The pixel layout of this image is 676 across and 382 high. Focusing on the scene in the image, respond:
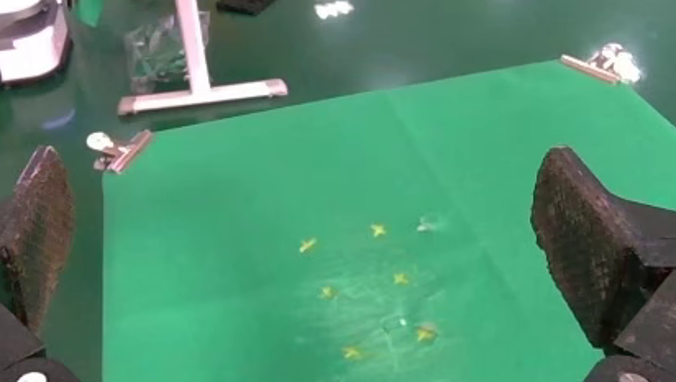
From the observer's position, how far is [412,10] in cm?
246.7

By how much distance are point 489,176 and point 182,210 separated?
1.004ft

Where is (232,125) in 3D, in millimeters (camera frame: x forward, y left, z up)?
(807, 122, 75)

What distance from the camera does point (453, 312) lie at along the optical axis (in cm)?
60.2

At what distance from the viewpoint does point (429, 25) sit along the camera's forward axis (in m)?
2.407

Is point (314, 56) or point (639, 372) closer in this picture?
point (639, 372)

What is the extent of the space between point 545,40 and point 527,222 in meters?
1.744

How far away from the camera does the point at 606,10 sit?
2.408 meters

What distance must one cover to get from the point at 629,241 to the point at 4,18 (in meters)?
2.321

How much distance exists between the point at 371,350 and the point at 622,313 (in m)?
0.460

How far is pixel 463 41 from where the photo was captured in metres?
2.310

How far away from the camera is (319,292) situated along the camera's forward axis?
2.019 feet

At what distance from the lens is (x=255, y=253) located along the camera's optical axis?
0.648 metres

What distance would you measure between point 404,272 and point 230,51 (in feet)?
6.138

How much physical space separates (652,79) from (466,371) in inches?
71.64

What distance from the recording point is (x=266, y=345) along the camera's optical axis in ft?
1.877

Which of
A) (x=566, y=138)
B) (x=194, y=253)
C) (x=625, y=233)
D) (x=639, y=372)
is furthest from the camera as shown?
(x=566, y=138)

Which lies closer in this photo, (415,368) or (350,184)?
(415,368)

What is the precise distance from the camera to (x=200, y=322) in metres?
0.587

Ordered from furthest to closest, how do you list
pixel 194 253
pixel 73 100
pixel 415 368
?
pixel 73 100, pixel 194 253, pixel 415 368

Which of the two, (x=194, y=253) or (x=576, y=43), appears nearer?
(x=194, y=253)

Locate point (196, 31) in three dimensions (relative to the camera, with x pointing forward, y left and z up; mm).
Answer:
(2072, 424, 474)

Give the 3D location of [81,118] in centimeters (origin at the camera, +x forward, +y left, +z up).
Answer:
(217.5, 81.1, 22.6)
